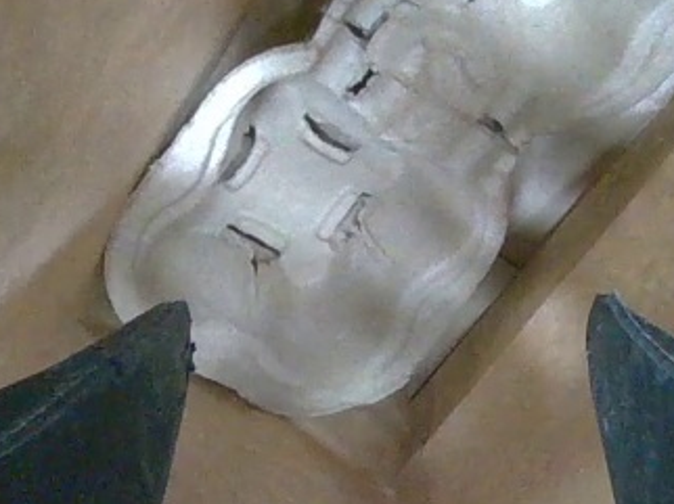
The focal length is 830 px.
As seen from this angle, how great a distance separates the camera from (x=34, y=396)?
10.1cm

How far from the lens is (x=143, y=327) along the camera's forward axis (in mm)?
131

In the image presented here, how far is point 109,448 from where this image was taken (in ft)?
0.367

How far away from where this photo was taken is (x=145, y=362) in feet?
0.414

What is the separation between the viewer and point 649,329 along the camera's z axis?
0.124 metres

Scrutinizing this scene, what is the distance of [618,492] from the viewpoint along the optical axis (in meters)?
0.128
